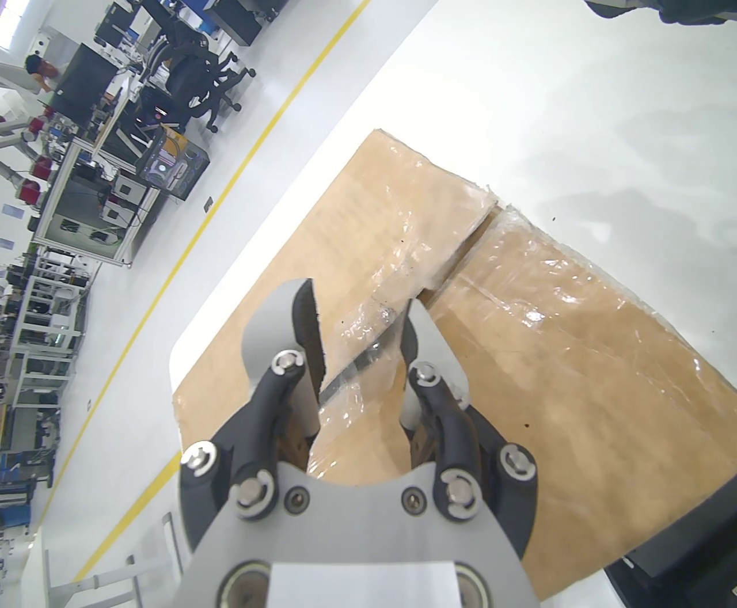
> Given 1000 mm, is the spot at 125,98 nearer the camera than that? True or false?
False.
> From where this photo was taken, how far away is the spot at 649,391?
8.8 cm.
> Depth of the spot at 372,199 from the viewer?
18.2 cm.
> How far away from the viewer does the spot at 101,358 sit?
293.3 cm.
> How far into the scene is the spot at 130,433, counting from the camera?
209.8 cm.
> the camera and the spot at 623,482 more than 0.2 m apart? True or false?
False.
